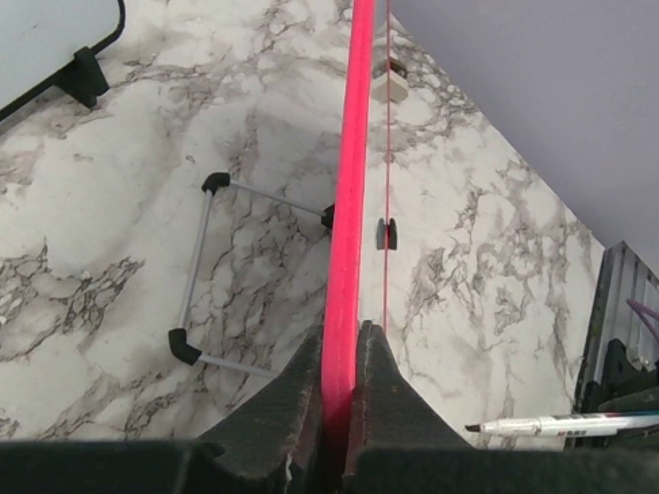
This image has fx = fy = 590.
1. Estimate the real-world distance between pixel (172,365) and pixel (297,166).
0.22 m.
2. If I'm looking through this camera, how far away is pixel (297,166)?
0.52 m.
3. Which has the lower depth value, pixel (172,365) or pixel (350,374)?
Pixel (350,374).
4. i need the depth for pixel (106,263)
0.37 m.
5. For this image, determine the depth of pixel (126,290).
0.37 m.
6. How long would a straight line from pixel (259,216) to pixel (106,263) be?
0.13 m.
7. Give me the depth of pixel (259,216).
0.47 m.
